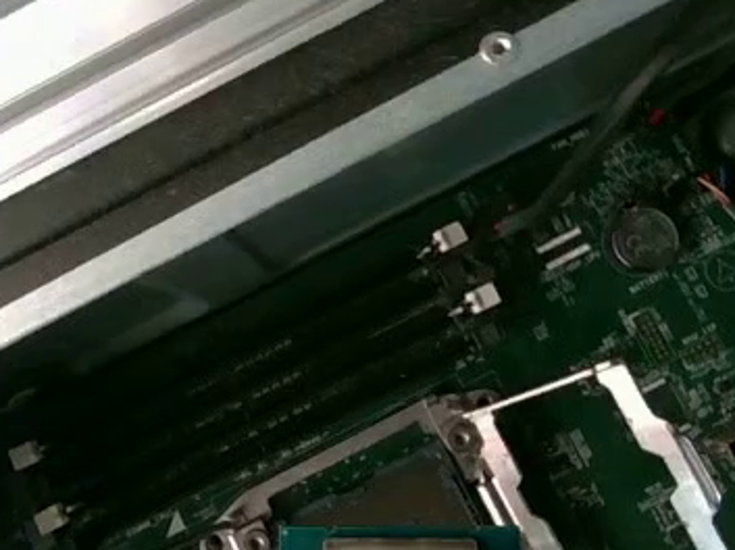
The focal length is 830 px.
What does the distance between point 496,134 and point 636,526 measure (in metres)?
0.12

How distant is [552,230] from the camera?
26.2cm

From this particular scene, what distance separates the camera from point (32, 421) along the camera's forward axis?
0.25 meters

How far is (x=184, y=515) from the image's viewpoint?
253 mm

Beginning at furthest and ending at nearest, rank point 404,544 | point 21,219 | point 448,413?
point 448,413
point 404,544
point 21,219

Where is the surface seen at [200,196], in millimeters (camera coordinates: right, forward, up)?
(-23, 113, 11)

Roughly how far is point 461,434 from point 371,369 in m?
0.03

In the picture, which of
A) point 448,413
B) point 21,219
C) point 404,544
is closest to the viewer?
point 21,219

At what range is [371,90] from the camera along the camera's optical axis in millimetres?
113

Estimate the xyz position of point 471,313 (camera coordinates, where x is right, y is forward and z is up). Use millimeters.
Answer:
(31, 253, -12)

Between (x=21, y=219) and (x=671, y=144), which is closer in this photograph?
(x=21, y=219)

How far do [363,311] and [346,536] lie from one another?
0.399 feet

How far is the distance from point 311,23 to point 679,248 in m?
0.14

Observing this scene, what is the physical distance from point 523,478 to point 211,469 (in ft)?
0.31

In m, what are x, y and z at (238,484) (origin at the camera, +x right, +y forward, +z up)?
(-0.040, 0.254, -0.065)

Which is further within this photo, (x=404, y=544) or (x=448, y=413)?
(x=448, y=413)

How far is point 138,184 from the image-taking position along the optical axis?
0.366 feet

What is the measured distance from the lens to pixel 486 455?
24.6 centimetres

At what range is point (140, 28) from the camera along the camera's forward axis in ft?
0.96

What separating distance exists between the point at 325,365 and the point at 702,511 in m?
0.11

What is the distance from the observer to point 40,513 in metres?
0.23

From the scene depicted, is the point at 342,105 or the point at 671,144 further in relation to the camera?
the point at 671,144

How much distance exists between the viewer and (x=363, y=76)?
4.46 inches
